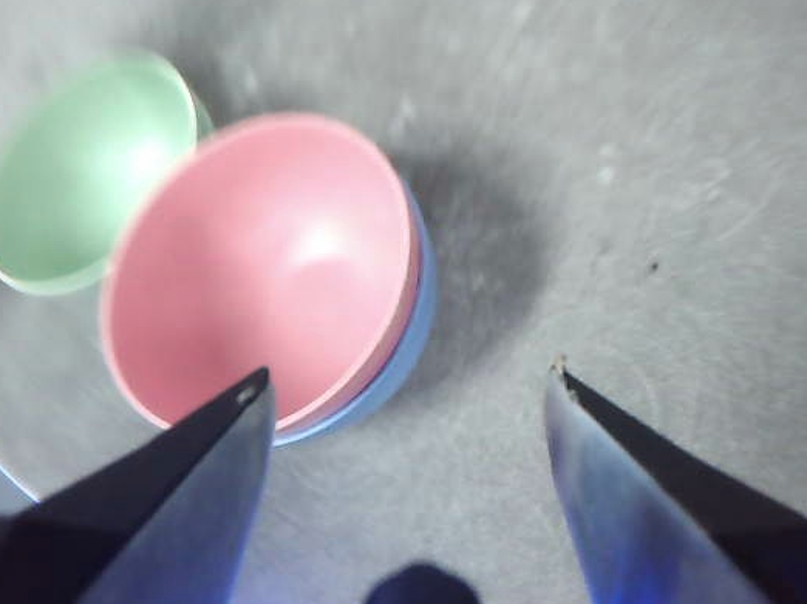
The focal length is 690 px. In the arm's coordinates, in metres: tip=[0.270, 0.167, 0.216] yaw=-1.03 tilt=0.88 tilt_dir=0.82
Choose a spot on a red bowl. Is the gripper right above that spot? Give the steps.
Red bowl: at (262, 263)
Spot straight below the gripper: (550, 511)
Offset right in the image ≈ -0.145 m
Offset up in the image ≈ 0.129 m
Image right, in the arm's axes = (cos(yaw), sin(yaw)) = (cos(-1.03), sin(-1.03)) = (0.515, -0.857)
Image up, in the arm's axes = (-sin(yaw), cos(yaw)) = (0.857, 0.515)
Move = offset right × image right + offset up × image up = -0.145 × (0.515, -0.857) + 0.129 × (0.857, 0.515) = (0.036, 0.191) m
New position = tip + move = (0.270, 0.167) + (0.036, 0.191) = (0.306, 0.358) m
Distance to move = √(0.036² + 0.191²) = 0.194 m
Lined up (within 0.02 m)? 0.194 ≥ 0.02, so no
